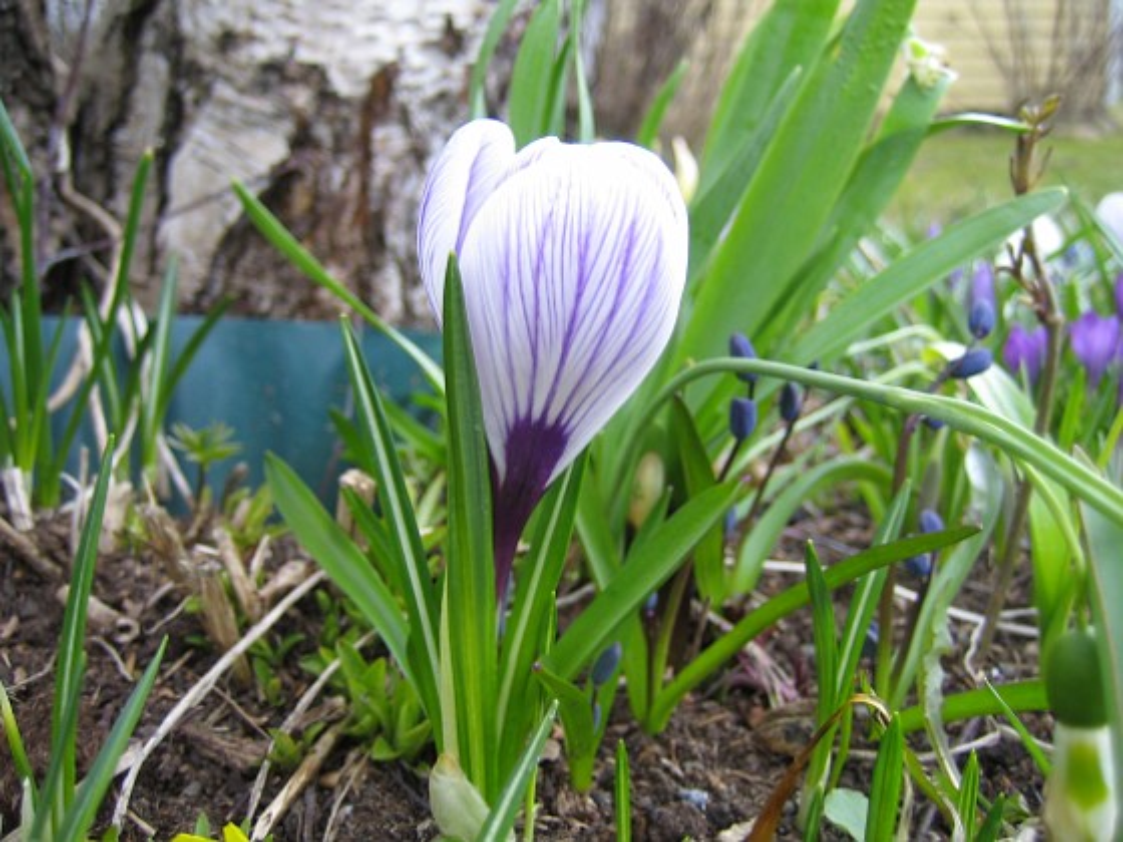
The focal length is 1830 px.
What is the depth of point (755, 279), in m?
0.439
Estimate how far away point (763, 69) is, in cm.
45.6
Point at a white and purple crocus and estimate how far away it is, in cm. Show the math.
Position in the image: (554, 293)
Opposite edges: (502, 590), (558, 141)
Apparent span = sqrt((558 - 502)^2 + (590 - 141)^2) = 452 px
Physical span ≈ 7.6 cm
Depth = focal length * physical span / apparent span = 1830 * 7.6 / 452 = 30.8 cm
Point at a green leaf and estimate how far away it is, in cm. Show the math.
Position in the image: (468, 554)
Opposite edges: (452, 261), (484, 798)
Apparent span = sqrt((484 - 452)^2 + (798 - 261)^2) = 538 px
Physical span ≈ 9.5 cm
Depth = focal length * physical span / apparent span = 1830 * 9.5 / 538 = 32.3 cm
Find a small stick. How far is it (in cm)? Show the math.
Position in the image: (205, 690)
Opposite edges: (113, 824), (317, 570)
Apparent span = sqrt((317 - 113)^2 + (824 - 570)^2) = 326 px
Physical span ≈ 6.9 cm
Depth = focal length * physical span / apparent span = 1830 * 6.9 / 326 = 38.7 cm
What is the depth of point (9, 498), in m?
0.447
